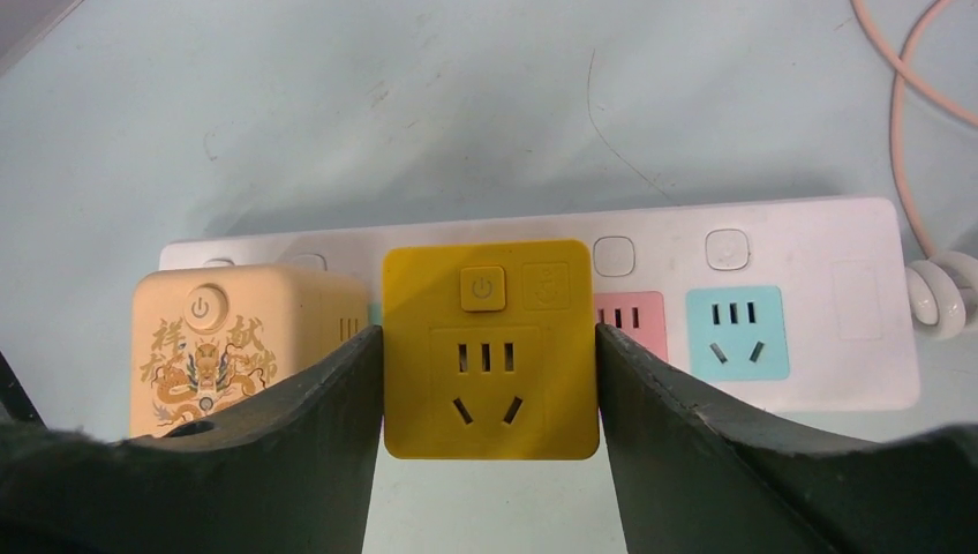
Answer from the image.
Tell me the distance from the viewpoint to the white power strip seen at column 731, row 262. Approximately 184 mm.
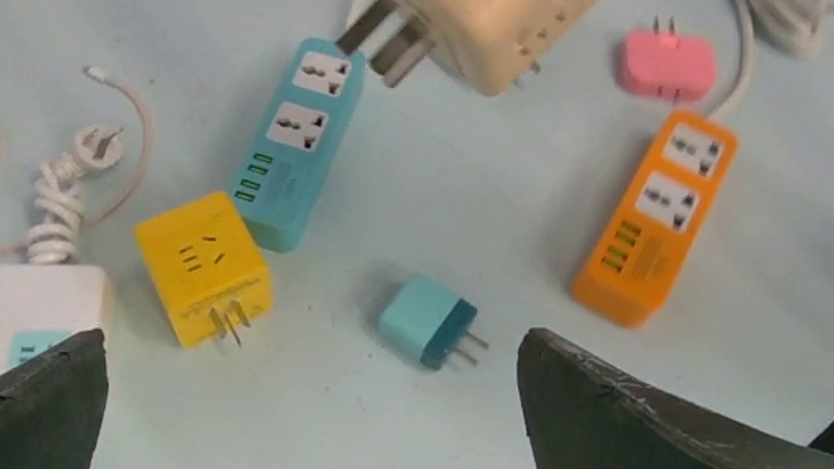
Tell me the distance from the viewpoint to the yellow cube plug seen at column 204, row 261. Approximately 383 mm.
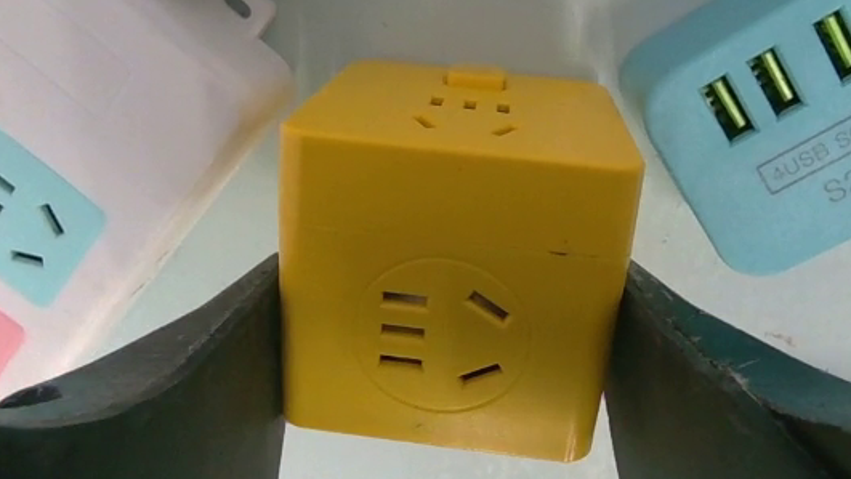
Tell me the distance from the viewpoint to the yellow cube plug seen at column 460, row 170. Approximately 109 mm.
